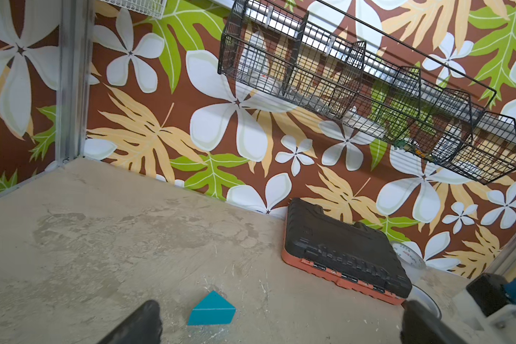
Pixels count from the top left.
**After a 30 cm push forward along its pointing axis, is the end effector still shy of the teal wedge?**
no

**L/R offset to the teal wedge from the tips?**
8.7 cm left to line up with the teal wedge.

